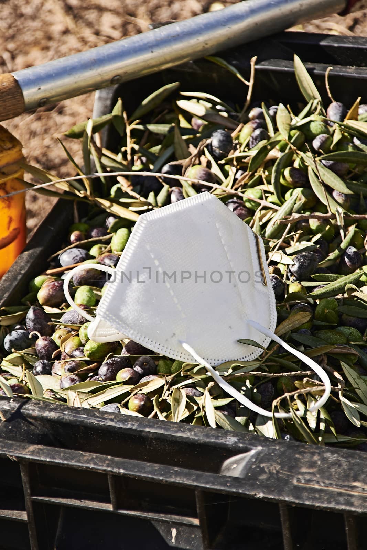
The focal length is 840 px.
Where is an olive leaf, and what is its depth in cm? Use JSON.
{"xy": [207, 113], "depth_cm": 77.4}
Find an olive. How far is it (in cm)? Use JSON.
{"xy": [67, 367], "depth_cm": 59.6}
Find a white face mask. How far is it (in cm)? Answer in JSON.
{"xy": [191, 289], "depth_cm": 54.9}
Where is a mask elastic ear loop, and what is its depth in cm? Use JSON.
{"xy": [244, 398], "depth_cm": 53.2}
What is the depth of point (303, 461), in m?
0.481
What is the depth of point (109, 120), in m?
0.775
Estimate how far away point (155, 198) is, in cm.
71.5
